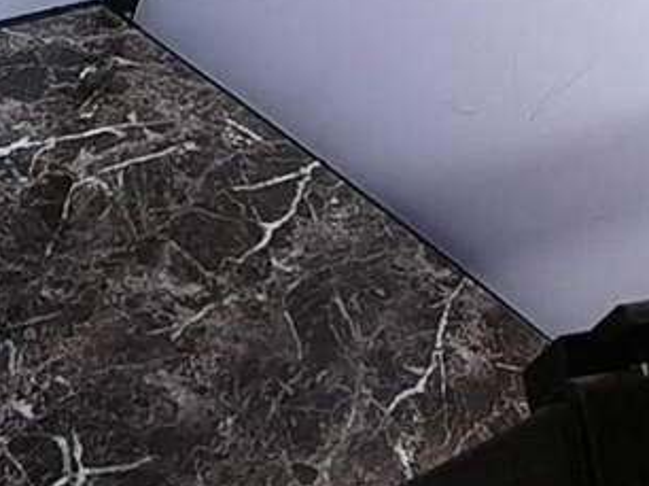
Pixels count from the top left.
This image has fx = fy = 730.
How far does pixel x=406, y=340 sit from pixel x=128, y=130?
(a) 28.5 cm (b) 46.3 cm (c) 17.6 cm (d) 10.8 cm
a
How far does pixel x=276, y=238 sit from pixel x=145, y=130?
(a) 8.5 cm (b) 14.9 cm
b
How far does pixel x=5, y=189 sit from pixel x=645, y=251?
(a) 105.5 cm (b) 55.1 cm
b
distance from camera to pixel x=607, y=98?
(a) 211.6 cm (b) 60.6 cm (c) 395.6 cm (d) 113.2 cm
b
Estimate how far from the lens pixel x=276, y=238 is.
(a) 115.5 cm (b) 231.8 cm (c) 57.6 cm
c
